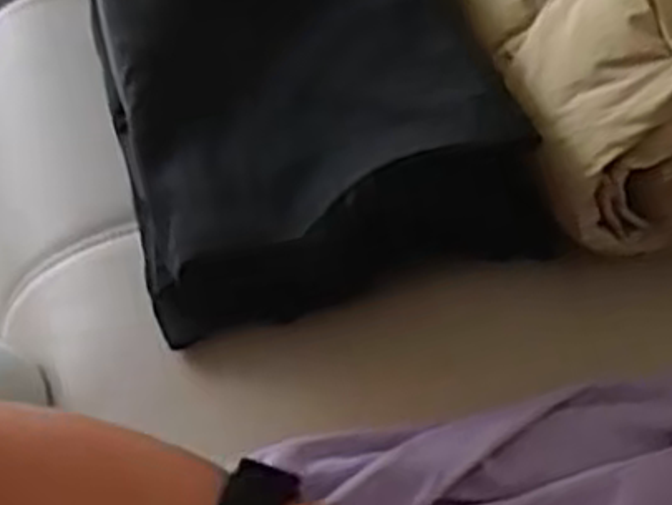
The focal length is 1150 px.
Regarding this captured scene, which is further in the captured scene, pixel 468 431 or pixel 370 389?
pixel 370 389

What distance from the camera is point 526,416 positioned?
0.551 metres

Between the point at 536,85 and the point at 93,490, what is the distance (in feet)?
1.201

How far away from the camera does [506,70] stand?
0.645 m

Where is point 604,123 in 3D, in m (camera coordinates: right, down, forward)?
(0.139, -0.067, 0.588)

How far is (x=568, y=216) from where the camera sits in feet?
1.990

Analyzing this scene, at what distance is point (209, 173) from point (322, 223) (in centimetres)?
6.9

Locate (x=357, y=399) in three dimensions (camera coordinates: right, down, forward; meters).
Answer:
(0.012, 0.080, 0.630)

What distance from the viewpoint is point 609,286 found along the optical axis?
0.654 m

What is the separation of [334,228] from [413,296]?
7.7cm

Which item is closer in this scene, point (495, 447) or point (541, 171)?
point (495, 447)

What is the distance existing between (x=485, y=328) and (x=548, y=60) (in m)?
0.153

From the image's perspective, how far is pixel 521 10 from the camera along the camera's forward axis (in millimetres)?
659

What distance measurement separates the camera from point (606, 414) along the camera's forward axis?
0.560 meters

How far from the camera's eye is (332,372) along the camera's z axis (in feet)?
2.044

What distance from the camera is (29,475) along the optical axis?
341 millimetres

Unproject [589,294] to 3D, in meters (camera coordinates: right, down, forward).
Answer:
(0.146, 0.024, 0.654)

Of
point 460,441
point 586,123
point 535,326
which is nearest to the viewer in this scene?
point 460,441

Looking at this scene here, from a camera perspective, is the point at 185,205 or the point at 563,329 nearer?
the point at 185,205

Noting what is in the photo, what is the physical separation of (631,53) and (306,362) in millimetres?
237

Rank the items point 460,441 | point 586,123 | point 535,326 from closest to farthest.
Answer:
point 460,441 → point 586,123 → point 535,326

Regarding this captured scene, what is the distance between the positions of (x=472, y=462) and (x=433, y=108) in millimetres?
181

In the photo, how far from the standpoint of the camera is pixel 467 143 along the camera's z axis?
1.861 ft
